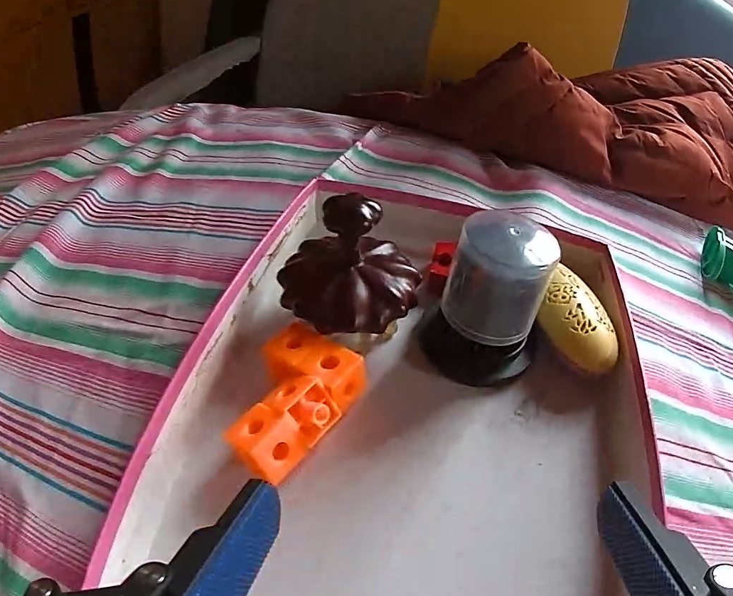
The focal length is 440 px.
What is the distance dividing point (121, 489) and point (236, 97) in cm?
101.5

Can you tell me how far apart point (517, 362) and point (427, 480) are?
0.072m

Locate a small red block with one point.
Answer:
(441, 259)

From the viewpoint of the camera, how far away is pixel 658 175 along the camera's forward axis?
348 mm

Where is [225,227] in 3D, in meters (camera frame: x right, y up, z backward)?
(-0.096, 0.049, -0.283)

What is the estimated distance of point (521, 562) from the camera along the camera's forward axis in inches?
5.24

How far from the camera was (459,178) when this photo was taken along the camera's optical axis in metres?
0.346

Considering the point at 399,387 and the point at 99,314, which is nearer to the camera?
the point at 399,387

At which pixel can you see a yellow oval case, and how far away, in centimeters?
[580,320], 19.0 centimeters

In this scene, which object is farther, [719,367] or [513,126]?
[513,126]

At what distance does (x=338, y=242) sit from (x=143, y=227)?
184 mm

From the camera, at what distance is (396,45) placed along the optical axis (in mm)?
817

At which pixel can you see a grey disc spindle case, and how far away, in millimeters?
[498, 299], 170 millimeters

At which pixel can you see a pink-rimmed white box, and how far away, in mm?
(637, 355), 174 mm

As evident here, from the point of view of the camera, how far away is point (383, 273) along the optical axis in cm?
19.2

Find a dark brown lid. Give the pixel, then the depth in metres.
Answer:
(349, 284), 0.185 metres

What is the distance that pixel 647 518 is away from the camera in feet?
0.243

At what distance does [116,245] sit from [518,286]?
0.866 feet

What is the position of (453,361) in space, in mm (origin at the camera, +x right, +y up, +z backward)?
(39, -29, -193)

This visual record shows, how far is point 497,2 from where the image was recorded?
72.0cm

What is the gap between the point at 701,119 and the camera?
16.17 inches

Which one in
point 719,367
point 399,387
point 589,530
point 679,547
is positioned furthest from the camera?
point 719,367
